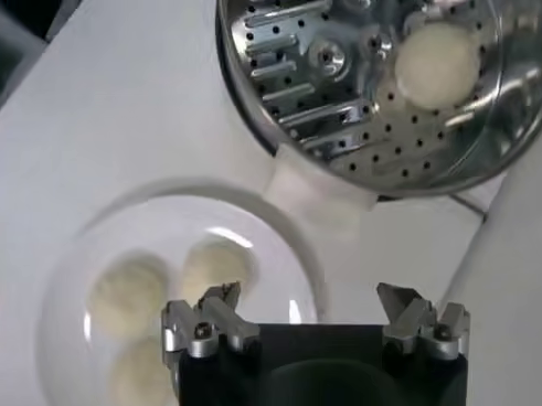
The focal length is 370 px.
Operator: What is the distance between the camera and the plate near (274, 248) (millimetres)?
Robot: 453 mm
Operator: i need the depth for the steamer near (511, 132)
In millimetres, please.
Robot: 312 mm
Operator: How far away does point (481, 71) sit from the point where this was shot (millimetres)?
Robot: 356 mm
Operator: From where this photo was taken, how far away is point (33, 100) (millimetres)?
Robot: 431 mm
